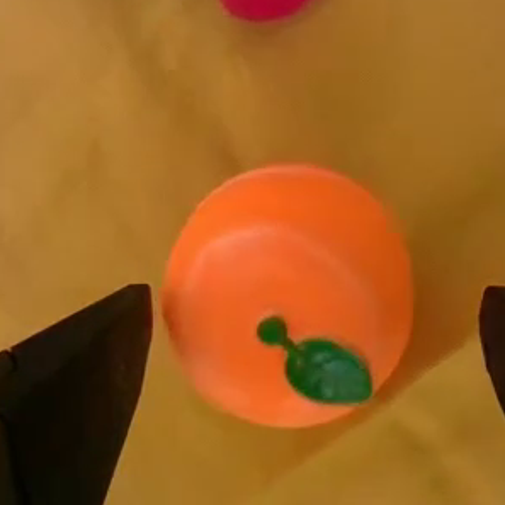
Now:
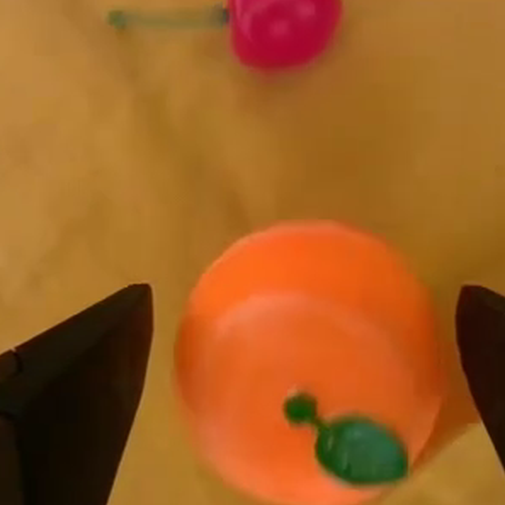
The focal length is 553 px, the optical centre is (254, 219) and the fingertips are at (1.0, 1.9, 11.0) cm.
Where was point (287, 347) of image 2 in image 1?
[263, 277]
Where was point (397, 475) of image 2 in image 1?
[363, 395]
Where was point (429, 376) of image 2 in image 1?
[398, 311]
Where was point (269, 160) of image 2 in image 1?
[257, 106]
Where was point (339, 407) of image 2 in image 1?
[308, 331]
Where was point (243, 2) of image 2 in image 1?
out of view
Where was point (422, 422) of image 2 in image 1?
[389, 350]
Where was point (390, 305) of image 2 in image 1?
[363, 243]
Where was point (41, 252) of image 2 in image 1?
[43, 196]
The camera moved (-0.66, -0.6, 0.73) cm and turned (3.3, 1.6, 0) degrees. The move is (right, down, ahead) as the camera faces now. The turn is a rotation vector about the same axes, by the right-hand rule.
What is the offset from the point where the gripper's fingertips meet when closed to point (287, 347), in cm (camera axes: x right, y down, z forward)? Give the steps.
In image 1: (263, 277)
Lens distortion: small
Without the rotation = (263, 277) rotated by (-3.3, -1.6, 0) degrees = (248, 309)
Parallax in x = 248 - 287 = -39 px
Pixels from centre = 248 - 254 = -6 px
Depth = (focal length * move right - pixels from centre * move ahead) / parallax = (553 * (-0.66) - (-6) * 0.73) / (-39) = (-364.98 - (-4.38)) / (-39) = -360.6 / (-39) = 9.2 cm
Right of the camera = (x - centre x) * depth / focal length = (287 - 254) * 9.2 / 553 = 0.5 cm
Down from the camera = (y - centre y) * depth / focal length = (347 - 219) * 9.2 / 553 = 2.1 cm
Offset = (right, down, depth) - fingertips = (0.5, 2.1, 9.2) - (1.0, 1.9, 11.0) = (-0.5, 0.2, -1.8) cm
Between the fingers? yes
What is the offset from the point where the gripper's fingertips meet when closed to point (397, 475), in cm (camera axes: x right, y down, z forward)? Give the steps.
In image 1: (363, 395)
Lens distortion: small
Without the rotation = (363, 395) rotated by (-3.3, -1.6, 0) degrees = (349, 430)
Parallax in x = 349 - 397 = -48 px
Pixels from centre = 349 - 254 = 95 px
Depth = (focal length * move right - pixels from centre * move ahead) / parallax = (553 * (-0.66) - 95 * 0.73) / (-48) = (-364.98 - 69.35) / (-48) = -434.33 / (-48) = 9.0 cm
Right of the camera = (x - centre x) * depth / focal length = (397 - 254) * 9.0 / 553 = 2.3 cm
Down from the camera = (y - centre y) * depth / focal length = (475 - 219) * 9.0 / 553 = 4.2 cm
Offset = (right, down, depth) - fingertips = (2.3, 4.2, 9.0) - (1.0, 1.9, 11.0) = (1.3, 2.3, -2.0) cm
Between the fingers? maybe
